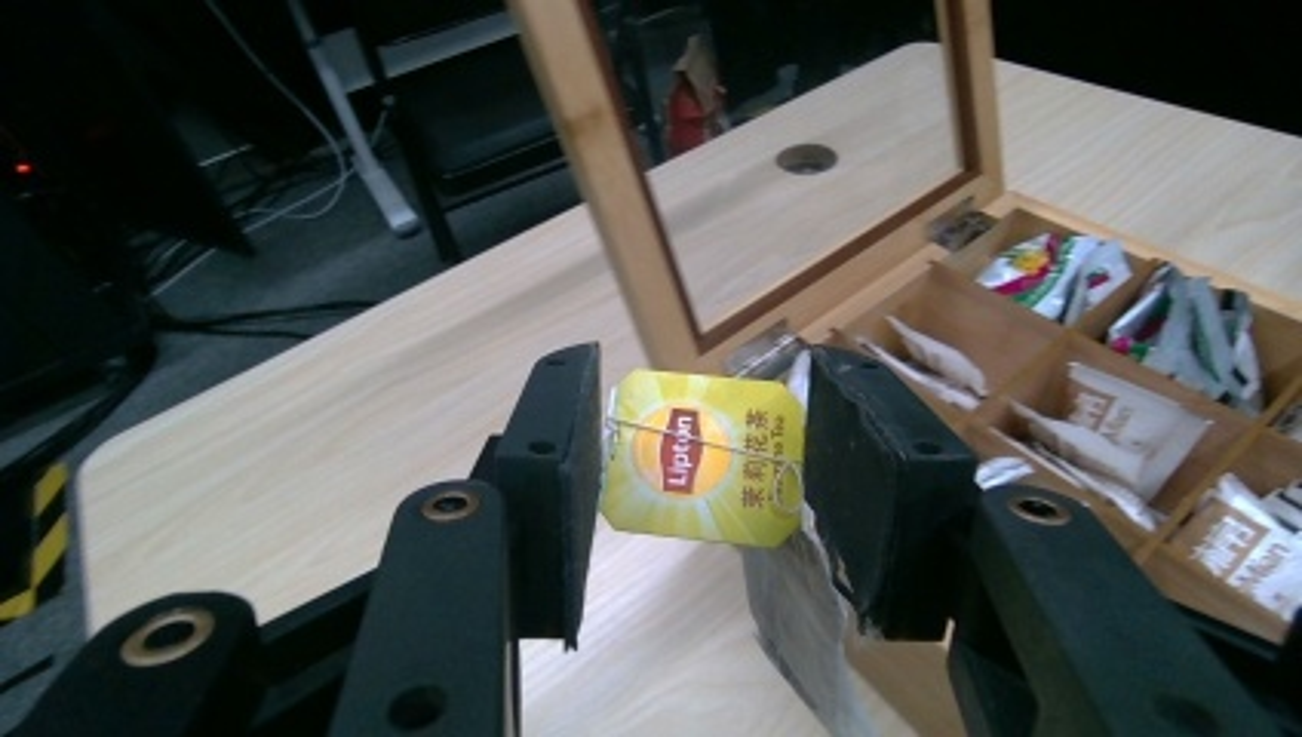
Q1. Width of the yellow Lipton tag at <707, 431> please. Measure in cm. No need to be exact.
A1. 3 cm

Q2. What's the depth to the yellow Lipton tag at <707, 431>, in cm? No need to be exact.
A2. 11 cm

